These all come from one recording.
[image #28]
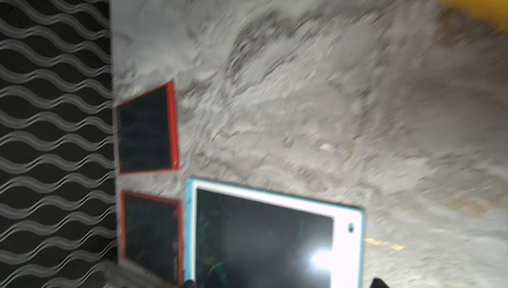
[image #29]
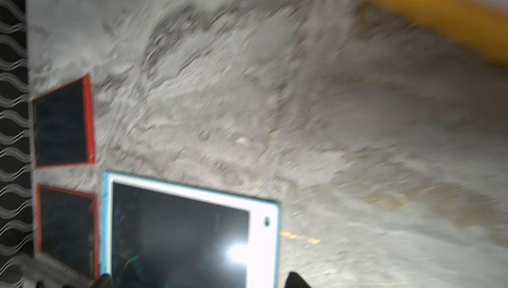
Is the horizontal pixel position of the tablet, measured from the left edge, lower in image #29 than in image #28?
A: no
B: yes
B
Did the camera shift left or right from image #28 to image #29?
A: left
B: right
B
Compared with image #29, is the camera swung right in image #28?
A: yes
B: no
B
